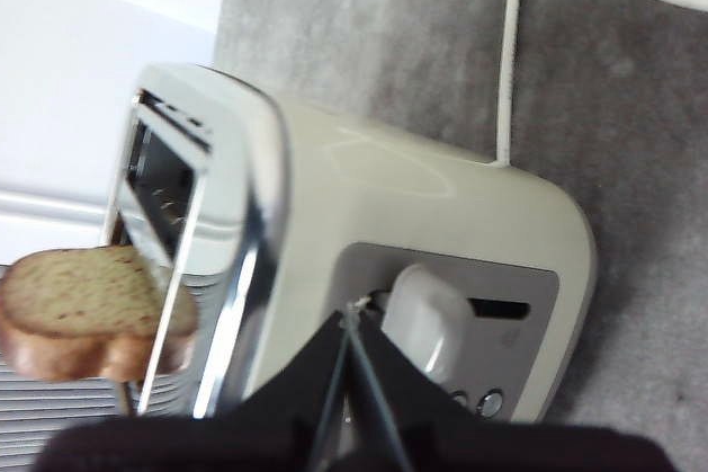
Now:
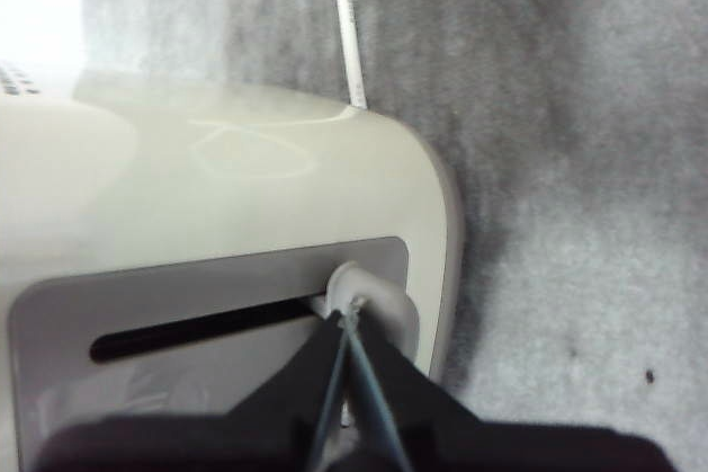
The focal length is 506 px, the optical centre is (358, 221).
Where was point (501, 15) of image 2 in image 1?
[655, 117]
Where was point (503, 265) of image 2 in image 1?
[625, 316]
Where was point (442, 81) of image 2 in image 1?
[590, 159]
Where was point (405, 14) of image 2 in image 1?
[563, 101]
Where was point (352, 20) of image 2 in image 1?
[510, 98]
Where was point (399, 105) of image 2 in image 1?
[543, 170]
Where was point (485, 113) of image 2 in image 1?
[628, 190]
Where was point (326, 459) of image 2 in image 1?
on the gripper
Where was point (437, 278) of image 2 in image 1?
[573, 314]
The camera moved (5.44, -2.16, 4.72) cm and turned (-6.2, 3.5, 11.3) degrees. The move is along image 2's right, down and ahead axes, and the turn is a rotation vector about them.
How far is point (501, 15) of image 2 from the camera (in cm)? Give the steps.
Match in image 1: (655, 117)
Lens distortion: small
Corrected for the turn = (655, 117) rotated by (6.2, -3.5, -11.3) degrees = (593, 9)
Parallax in x = 593 - 501 = 92 px
Pixels from centre = 593 - 358 = 235 px
Depth = (focal length × move right - pixels from centre × move ahead) / parallax = (506 × 5.44 - 235 × 4.72) / 92 = (2752.64 - 1109.2) / 92 = 1643.44 / 92 = 17.9 cm
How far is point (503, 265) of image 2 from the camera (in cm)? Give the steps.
Match in image 1: (625, 316)
Lens distortion: small
Corrected for the turn = (625, 316) rotated by (6.2, -3.5, -11.3) degrees = (592, 210)
Parallax in x = 592 - 503 = 89 px
Pixels from centre = 592 - 358 = 234 px
Depth = (focal length × move right - pixels from centre × move ahead) / parallax = (506 × 5.44 - 234 × 4.72) / 89 = (2752.64 - 1104.48) / 89 = 1648.16 / 89 = 18.5 cm
